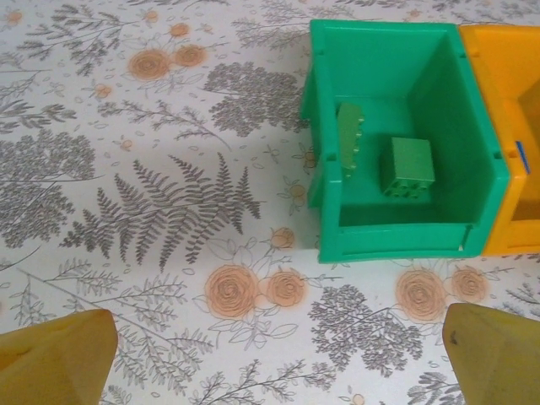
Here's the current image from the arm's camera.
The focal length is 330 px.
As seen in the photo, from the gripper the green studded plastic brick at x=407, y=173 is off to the right.
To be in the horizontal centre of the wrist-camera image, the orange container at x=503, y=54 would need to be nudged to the left.
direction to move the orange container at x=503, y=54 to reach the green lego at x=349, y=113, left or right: left
